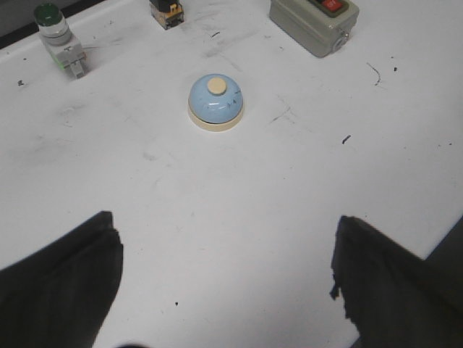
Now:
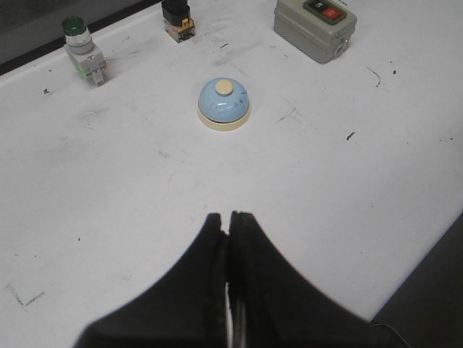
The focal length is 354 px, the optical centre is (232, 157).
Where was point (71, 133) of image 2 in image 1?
[49, 131]
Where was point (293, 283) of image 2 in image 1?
on the gripper
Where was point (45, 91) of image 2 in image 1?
[20, 83]
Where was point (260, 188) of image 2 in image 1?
[250, 196]
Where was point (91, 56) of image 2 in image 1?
[68, 48]
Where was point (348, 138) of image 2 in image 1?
[343, 142]
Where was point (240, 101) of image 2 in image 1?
[234, 101]
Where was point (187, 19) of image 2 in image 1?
[176, 5]
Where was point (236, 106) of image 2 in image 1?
[230, 107]
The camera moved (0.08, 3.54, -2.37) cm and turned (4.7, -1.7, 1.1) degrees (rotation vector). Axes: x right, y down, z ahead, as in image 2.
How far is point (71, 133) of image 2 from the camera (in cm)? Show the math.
In image 1: (49, 131)
Lens distortion: small
With the camera's turn undone = (49, 131) rotated by (-4.7, 1.7, -1.1) degrees = (62, 164)
Disparity in y = 164 - 133 = 31 px
Pixels from centre = 164 - 157 = 7 px
Depth = (focal length · move down - pixels from centre · move ahead) / disparity = (354 · 3.54 - 7 · (-2.37)) / 31 = (1253.16 - (-16.59)) / 31 = 1269.75 / 31 = 41.0 cm
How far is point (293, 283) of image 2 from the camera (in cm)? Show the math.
In image 1: it moves with the camera, so can't triangulate
Estimated depth ≈ 7.4 cm
